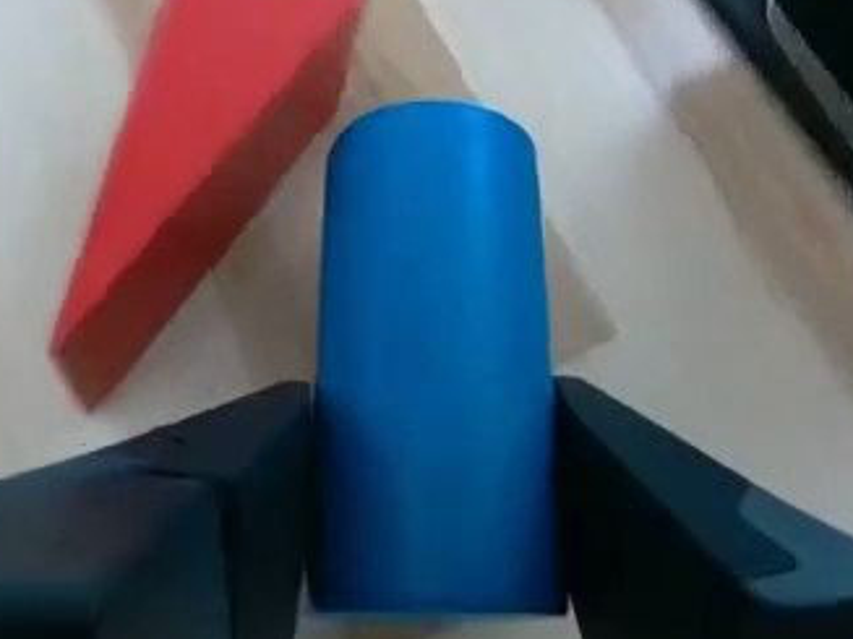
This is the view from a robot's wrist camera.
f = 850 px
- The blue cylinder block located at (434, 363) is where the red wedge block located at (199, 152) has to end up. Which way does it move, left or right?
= right
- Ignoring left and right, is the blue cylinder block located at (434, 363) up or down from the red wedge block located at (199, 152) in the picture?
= down
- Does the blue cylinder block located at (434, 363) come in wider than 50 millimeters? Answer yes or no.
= No
